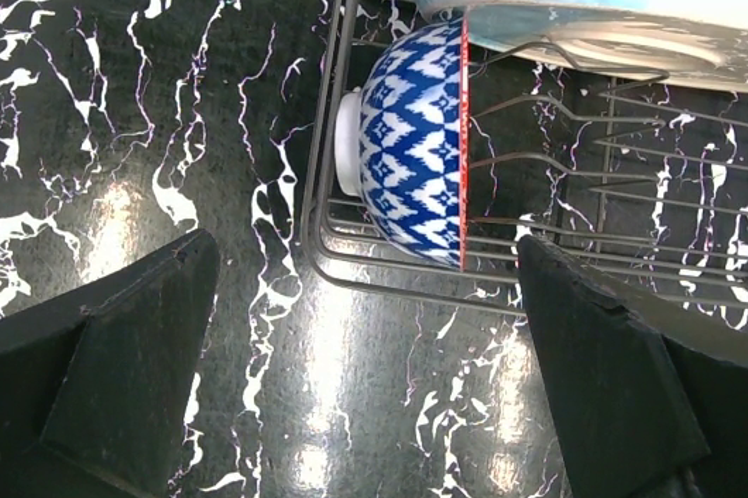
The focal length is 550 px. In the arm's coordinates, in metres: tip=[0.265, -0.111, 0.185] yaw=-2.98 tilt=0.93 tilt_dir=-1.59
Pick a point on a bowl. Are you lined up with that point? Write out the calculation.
Bowl: pixel (401, 127)
Going straight down, the gripper lands at: (299, 219)
Gap right in the picture ≈ 0.025 m
Gap up in the picture ≈ 0.040 m
Picture right, in the arm's axes = (cos(yaw), sin(yaw)) = (cos(-2.98), sin(-2.98)) = (-0.987, -0.161)
Picture up, in the arm's axes = (-sin(yaw), cos(yaw)) = (0.161, -0.987)
Move = gap right · picture right + gap up · picture up = 0.025 · (-0.987, -0.161) + 0.040 · (0.161, -0.987) = (-0.018, -0.044) m
Target = tip + move = (0.265, -0.111) + (-0.018, -0.044) = (0.247, -0.155) m
Distance to move = √((-0.018)² + (-0.044)²) = 0.048 m
Lined up (within 0.02 m)? 0.048 ≥ 0.02, so no
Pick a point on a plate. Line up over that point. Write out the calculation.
Plate: pixel (724, 24)
Going straight down, the gripper lands at: (299, 219)
Gap right in the picture ≈ 0.101 m
Gap up in the picture ≈ 0.065 m
Picture right, in the arm's axes = (cos(yaw), sin(yaw)) = (cos(-2.98), sin(-2.98)) = (-0.987, -0.161)
Picture up, in the arm's axes = (-sin(yaw), cos(yaw)) = (0.161, -0.987)
Move = gap right · picture right + gap up · picture up = 0.101 · (-0.987, -0.161) + 0.065 · (0.161, -0.987) = (-0.089, -0.080) m
Target = tip + move = (0.265, -0.111) + (-0.089, -0.080) = (0.176, -0.191) m
Distance to move = √((-0.089)² + (-0.080)²) = 0.120 m
Lined up already (within 0.02 m)? 0.120 ≥ 0.02, so no
